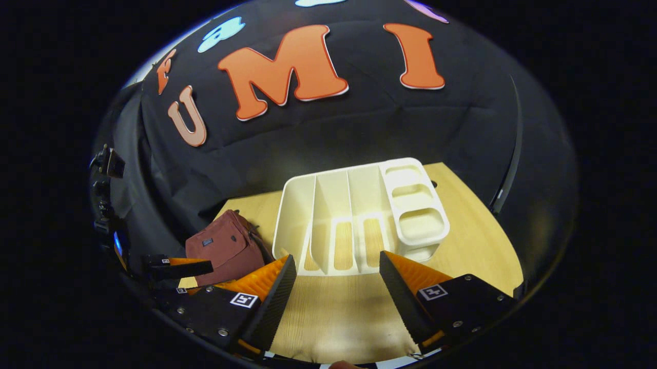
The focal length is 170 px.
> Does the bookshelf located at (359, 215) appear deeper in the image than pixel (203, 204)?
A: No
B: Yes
A
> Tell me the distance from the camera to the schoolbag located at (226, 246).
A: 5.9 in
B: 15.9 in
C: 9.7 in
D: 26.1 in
B
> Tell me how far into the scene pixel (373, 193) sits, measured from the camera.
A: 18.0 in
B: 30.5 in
A
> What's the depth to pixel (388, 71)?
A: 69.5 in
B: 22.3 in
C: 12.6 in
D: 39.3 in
C
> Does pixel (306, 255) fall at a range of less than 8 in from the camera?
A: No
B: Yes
A
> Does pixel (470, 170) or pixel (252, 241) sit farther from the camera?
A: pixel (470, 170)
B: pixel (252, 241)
A
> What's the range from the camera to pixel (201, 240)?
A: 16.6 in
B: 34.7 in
A
